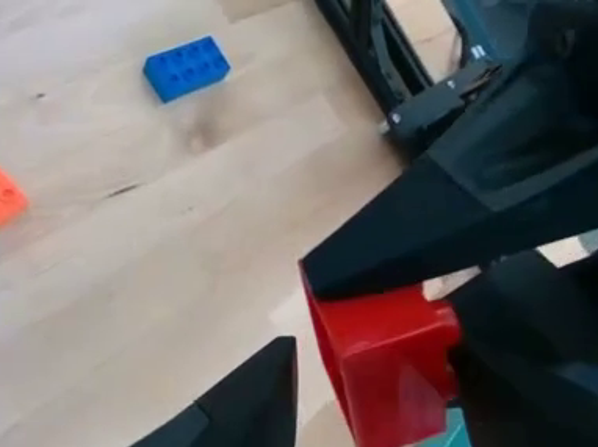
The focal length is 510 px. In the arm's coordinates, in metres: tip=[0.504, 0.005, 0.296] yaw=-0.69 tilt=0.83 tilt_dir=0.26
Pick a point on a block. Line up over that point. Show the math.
Block: pixel (384, 368)
Going straight down, the gripper lands at: (371, 368)
Gap right in the image ≈ -0.004 m
Gap up in the image ≈ 0.000 m
Image right, in the arm's axes = (cos(yaw), sin(yaw)) = (cos(-0.69), sin(-0.69)) = (0.771, -0.637)
Image up, in the arm's axes = (-sin(yaw), cos(yaw)) = (0.637, 0.771)
Move = gap right × image right + gap up × image up = -0.004 × (0.771, -0.637) + 0.000 × (0.637, 0.771) = (-0.003, 0.003) m
Target = tip + move = (0.504, 0.005) + (-0.003, 0.003) = (0.501, 0.008) m
Length of the move = √((-0.003)² + 0.003²) = 0.004 m
Lined up to begin with (within 0.02 m)? 0.004 < 0.02, so yes
